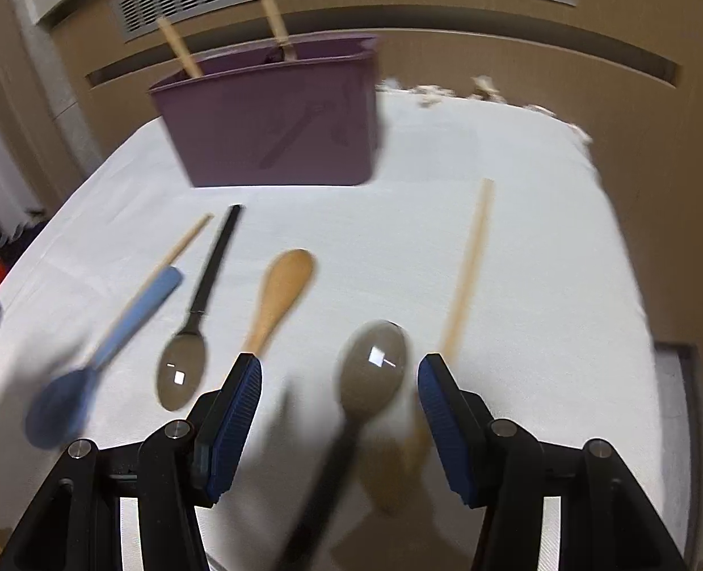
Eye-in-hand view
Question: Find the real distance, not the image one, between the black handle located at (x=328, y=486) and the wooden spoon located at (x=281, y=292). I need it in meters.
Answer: 0.116 meters

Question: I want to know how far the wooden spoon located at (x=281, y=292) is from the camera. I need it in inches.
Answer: 8.2 inches

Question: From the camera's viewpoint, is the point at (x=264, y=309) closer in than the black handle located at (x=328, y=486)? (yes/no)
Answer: no

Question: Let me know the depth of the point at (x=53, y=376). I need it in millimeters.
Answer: 185 millimeters

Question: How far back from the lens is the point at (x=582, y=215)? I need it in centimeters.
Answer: 23.2 centimeters

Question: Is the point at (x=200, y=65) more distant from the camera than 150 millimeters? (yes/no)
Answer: yes

